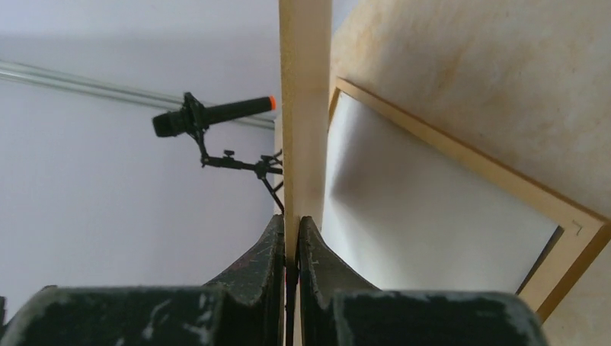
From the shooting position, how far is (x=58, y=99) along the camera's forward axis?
76.3cm

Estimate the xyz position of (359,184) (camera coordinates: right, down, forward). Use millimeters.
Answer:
(79, 17, 479)

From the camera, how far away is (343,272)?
84 mm

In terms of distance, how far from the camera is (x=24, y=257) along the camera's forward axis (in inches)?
24.97

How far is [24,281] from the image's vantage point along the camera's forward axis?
2.039 ft

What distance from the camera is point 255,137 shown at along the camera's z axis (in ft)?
3.11

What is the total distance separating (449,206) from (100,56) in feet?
2.57

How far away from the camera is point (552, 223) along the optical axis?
237 millimetres

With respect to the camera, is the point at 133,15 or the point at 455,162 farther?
the point at 133,15

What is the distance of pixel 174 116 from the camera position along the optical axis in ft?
1.98

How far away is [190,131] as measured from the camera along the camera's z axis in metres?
0.62

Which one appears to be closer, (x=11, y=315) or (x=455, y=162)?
(x=455, y=162)

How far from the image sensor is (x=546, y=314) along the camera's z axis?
232 mm

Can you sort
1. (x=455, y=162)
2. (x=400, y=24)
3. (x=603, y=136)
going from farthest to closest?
(x=400, y=24)
(x=455, y=162)
(x=603, y=136)

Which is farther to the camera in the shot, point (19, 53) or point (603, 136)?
point (19, 53)

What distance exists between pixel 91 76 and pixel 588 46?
0.92 meters

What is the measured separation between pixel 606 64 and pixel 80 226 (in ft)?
2.79

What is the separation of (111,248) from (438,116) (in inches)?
27.48

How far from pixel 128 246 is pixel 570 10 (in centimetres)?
80.5

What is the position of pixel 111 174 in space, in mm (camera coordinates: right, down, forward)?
(-449, 3, 754)

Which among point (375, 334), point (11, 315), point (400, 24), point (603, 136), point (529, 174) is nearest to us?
point (375, 334)

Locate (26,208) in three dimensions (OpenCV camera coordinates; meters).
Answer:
(-0.574, 0.073, 0.664)

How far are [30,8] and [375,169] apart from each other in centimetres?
70.7
